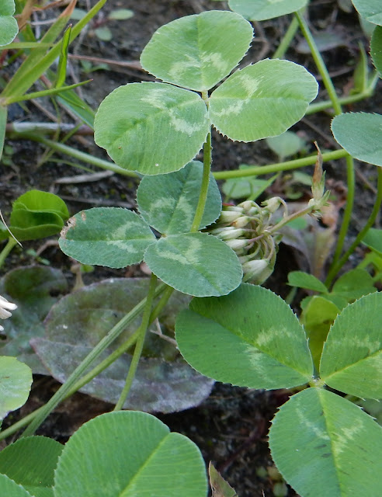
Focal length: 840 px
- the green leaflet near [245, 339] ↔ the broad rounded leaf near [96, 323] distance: 3.6 cm
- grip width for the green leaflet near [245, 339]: 1.6 cm
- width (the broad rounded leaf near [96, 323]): 2.4 cm
